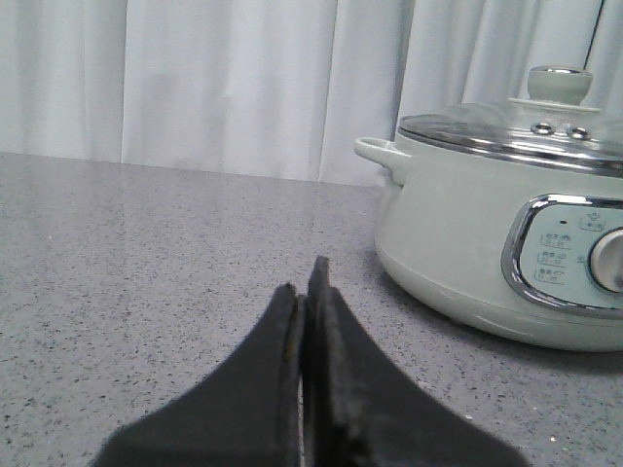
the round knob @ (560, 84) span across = 3 cm
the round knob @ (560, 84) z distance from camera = 37 cm
